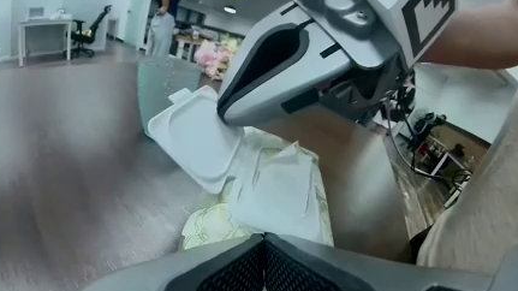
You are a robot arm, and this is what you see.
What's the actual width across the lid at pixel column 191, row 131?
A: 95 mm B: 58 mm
B
